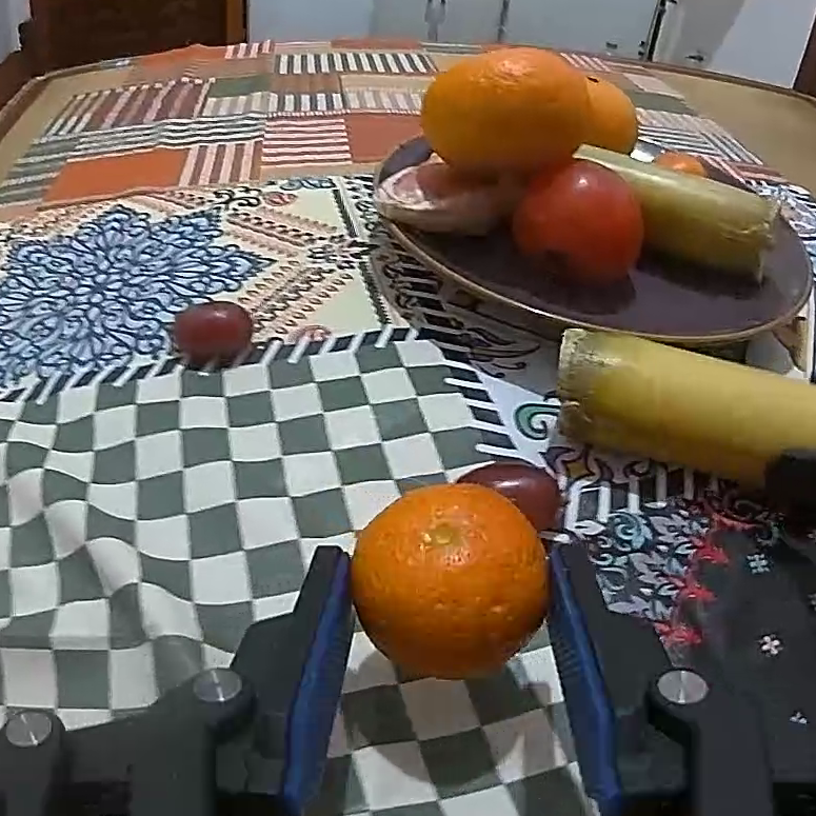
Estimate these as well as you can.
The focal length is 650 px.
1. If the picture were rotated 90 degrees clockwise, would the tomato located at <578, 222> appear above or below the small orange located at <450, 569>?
Below.
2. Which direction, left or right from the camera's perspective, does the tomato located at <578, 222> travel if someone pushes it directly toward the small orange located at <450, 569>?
Left.
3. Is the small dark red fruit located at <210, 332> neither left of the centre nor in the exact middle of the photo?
No.
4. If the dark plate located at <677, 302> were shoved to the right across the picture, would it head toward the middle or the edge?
The edge.
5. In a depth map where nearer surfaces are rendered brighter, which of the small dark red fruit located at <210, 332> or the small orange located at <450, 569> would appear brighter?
The small orange.
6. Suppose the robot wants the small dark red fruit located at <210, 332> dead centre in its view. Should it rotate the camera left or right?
Left.
